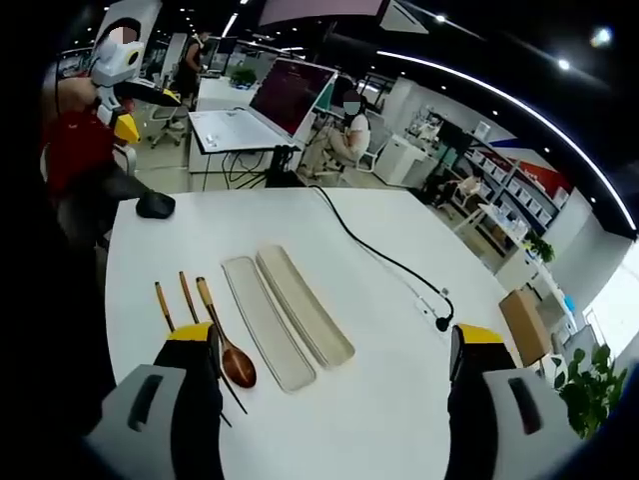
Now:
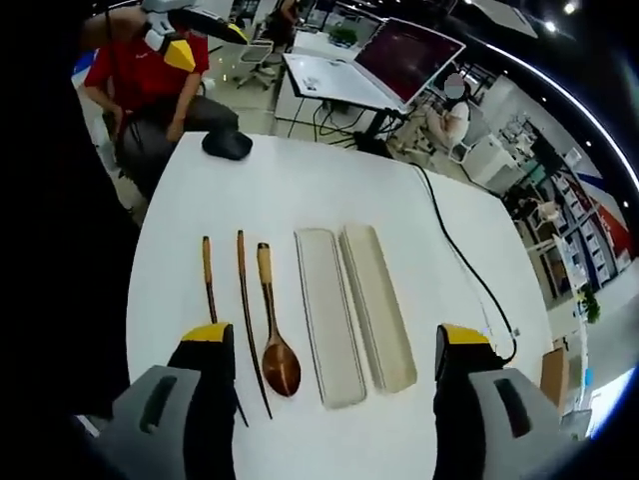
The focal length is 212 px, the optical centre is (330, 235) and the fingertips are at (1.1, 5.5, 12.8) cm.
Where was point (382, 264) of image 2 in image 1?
[295, 272]
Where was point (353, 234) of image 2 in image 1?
[267, 255]
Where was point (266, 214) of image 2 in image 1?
[195, 255]
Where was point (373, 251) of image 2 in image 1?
[286, 264]
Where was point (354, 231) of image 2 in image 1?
[267, 253]
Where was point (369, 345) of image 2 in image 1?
[303, 335]
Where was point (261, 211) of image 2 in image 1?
[191, 254]
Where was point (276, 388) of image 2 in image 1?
[239, 383]
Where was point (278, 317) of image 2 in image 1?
[224, 329]
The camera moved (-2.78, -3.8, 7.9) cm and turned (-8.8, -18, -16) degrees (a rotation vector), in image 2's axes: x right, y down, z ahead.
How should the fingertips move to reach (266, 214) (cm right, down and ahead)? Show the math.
In image 1: (195, 255)
Lens distortion: too large to triangulate
Depth by eye ~ 29.5 cm
Right of the camera ~ -9.2 cm
Down from the camera ~ -3.0 cm
Offset = (right, down, depth) - fingertips = (-9.2, -3.0, 29.5) - (1.1, 5.5, 12.8) = (-10.3, -8.5, 16.7) cm
Between the fingers? no
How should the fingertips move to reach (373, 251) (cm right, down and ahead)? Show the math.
In image 1: (286, 264)
Lens distortion: small
With the camera's turn undone = (286, 264) rotated by (8.8, 18, 16) degrees = (351, 227)
Parallax in y = 227 - 251 = -24 px
Pixels from centre = 227 - 235 = -8 px
Depth = (focal length * move down - pixels from centre * move ahead) / parallax = (212 * (-3.8) - (-8) * 7.9) / (-24) = (-805.6 - (-63.2)) / (-24) = -742.4 / (-24) = 30.9 cm
Right of the camera ~ 6.5 cm
Down from the camera ~ 2.4 cm
Offset = (right, down, depth) - fingertips = (6.5, 2.4, 30.9) - (1.1, 5.5, 12.8) = (5.4, -3.1, 18.1) cm
Between the fingers? no
